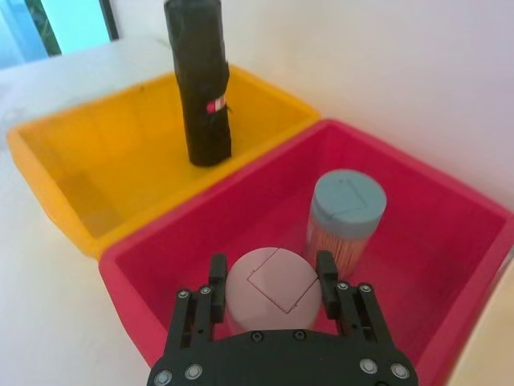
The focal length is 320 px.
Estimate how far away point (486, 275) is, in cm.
18.8
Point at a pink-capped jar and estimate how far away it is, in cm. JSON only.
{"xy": [269, 293], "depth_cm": 15.1}
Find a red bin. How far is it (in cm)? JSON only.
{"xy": [450, 266], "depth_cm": 25.7}
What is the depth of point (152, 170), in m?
0.338
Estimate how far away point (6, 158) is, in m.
0.326
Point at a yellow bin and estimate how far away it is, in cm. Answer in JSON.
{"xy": [97, 172], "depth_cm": 34.1}
